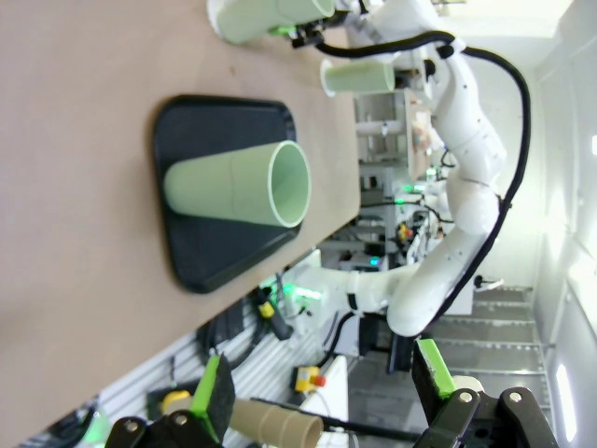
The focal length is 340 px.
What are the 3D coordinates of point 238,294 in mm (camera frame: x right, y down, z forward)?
(-97, 102, 527)

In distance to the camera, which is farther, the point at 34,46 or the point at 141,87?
the point at 141,87

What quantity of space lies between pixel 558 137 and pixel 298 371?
4.641m

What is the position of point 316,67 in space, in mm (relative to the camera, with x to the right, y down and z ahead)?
(40, -382, 737)

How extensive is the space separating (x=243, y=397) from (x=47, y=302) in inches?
25.54

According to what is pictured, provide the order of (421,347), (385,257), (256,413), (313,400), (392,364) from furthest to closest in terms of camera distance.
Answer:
(392,364) → (385,257) → (313,400) → (256,413) → (421,347)

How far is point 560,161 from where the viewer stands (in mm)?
3547

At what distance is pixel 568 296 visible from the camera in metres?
3.224

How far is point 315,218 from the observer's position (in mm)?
758

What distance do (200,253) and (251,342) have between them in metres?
0.448

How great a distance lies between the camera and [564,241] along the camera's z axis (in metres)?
3.460

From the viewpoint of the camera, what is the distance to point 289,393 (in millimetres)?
1007

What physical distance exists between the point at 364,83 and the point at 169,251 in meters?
0.587

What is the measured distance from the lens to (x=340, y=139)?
87.5 centimetres

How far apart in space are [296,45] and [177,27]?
188 mm

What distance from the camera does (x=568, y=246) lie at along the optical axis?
3.336 metres

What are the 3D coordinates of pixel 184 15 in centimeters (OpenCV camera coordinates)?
(-15.7, -29.1, 37.8)

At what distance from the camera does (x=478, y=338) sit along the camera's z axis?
4041 millimetres

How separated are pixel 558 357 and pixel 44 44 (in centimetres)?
490.7

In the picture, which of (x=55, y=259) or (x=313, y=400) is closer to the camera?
(x=55, y=259)

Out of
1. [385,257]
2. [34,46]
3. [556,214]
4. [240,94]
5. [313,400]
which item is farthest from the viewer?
[556,214]

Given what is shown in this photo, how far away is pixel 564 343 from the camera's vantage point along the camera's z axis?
3.084 metres

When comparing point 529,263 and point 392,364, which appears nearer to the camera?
point 392,364
